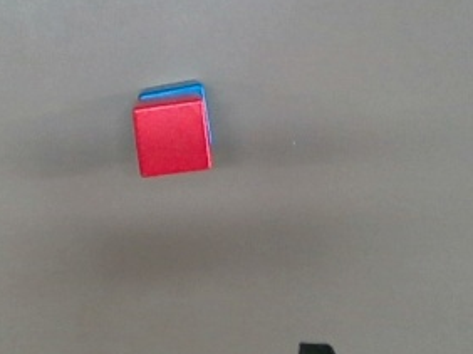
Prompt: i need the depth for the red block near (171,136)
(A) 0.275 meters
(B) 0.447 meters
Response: B

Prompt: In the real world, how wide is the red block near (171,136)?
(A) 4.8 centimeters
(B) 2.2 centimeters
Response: A

